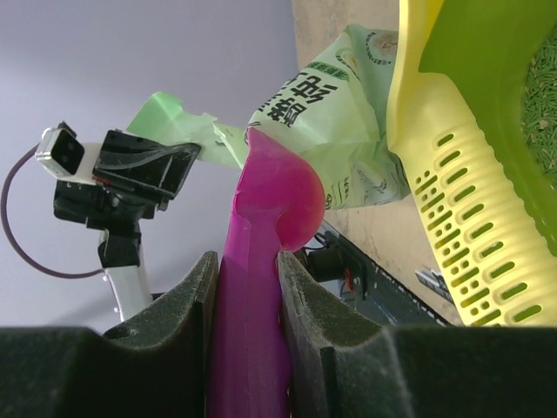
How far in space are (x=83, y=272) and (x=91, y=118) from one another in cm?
37.6

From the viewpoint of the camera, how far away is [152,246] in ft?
3.13

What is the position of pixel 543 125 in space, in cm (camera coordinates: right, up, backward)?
(17.6, 5.5, -26.3)

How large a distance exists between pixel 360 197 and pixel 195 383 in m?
0.27

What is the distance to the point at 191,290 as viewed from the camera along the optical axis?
9.6 cm

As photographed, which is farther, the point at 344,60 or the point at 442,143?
the point at 344,60

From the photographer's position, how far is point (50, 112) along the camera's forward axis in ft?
2.73

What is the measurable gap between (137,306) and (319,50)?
1.844ft

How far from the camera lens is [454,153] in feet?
0.78

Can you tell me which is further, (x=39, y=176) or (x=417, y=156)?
(x=39, y=176)

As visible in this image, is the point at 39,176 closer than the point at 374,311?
No

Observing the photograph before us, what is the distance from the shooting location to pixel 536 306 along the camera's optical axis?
192 mm

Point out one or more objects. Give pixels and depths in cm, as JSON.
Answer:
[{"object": "scoop", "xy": [260, 235], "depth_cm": 14.7}]

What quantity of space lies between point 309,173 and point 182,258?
845 millimetres

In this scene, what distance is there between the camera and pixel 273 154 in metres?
0.19

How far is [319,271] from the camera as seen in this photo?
70.3 centimetres

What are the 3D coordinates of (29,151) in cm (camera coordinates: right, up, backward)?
(-52.5, 12.0, -75.7)

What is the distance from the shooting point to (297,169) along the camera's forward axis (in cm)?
18.9
